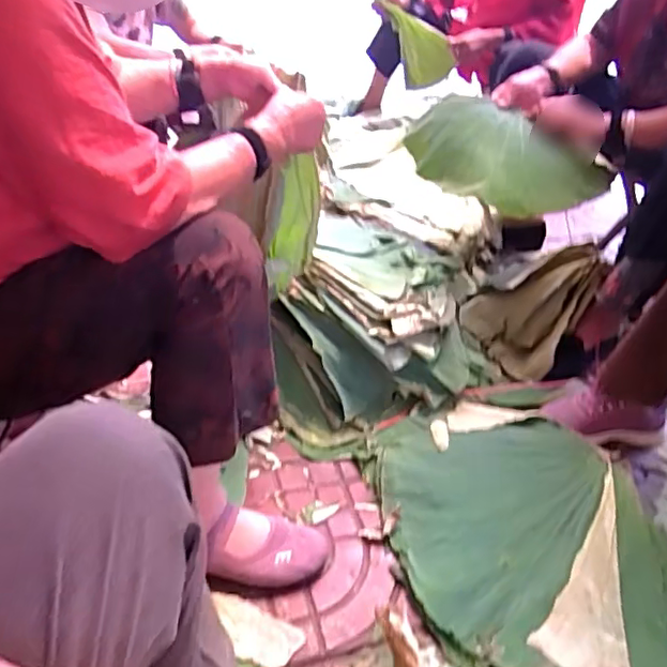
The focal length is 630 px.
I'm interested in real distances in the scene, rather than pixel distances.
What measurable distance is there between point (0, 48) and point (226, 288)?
289 millimetres

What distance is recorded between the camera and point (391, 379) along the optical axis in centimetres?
105.7

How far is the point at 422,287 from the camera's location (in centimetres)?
111.4

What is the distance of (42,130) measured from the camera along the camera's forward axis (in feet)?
1.857

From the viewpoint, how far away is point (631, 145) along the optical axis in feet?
3.622

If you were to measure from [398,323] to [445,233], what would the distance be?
0.382 metres

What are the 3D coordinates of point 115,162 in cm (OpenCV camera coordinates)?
(-20.2, -16.0, 59.5)

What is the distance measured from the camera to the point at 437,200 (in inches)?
53.51

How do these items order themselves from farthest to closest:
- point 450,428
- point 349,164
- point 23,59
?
1. point 349,164
2. point 450,428
3. point 23,59

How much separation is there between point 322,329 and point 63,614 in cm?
70.8

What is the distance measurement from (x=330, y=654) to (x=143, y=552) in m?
0.456

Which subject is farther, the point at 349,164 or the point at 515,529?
the point at 349,164

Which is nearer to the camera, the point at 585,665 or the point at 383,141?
the point at 585,665

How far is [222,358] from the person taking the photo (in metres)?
0.692

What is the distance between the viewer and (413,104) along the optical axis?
2.070 meters

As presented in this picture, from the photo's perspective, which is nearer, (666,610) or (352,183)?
(666,610)

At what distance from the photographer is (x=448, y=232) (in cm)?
134.0

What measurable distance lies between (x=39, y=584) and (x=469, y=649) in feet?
1.873

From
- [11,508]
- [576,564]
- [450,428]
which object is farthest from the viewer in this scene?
[450,428]

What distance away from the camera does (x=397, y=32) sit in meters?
1.915

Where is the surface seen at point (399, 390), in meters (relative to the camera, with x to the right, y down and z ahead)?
(0.113, 0.094, 1.055)

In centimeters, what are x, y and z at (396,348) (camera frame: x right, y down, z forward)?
(10.5, 2.4, 102.7)

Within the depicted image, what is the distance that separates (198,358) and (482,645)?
19.05 inches
